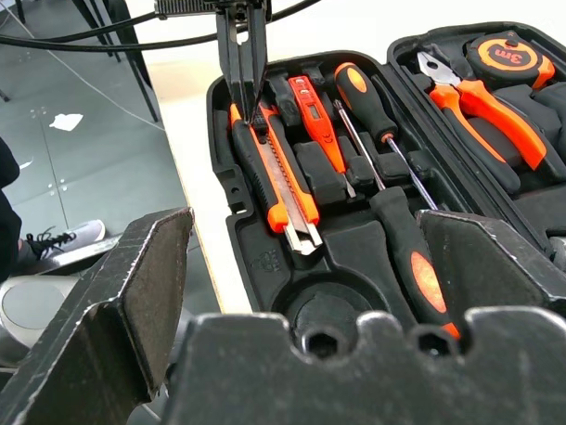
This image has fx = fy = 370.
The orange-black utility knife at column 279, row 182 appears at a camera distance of 23.0 cm.
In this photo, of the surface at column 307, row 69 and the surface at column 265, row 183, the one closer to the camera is the surface at column 265, row 183.
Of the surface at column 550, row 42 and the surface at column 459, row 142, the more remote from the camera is the surface at column 550, row 42.
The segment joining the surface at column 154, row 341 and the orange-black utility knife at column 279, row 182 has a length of 16.9 cm.
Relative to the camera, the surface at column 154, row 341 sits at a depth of 6.8 cm.
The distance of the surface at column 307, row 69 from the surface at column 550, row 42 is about 19.7 cm.
